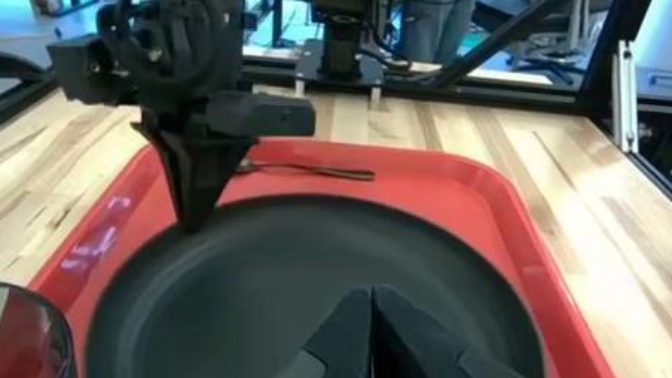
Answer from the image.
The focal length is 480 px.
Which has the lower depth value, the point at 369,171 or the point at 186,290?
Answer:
the point at 186,290
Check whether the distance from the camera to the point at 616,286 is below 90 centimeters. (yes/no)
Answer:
yes
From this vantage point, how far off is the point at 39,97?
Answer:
59.7 centimeters
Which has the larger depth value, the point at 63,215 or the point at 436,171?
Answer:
the point at 436,171
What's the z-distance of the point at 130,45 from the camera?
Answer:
24.5 centimeters
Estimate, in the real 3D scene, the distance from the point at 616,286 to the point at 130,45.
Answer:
40.1 centimeters
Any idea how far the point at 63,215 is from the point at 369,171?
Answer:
29.5 centimeters
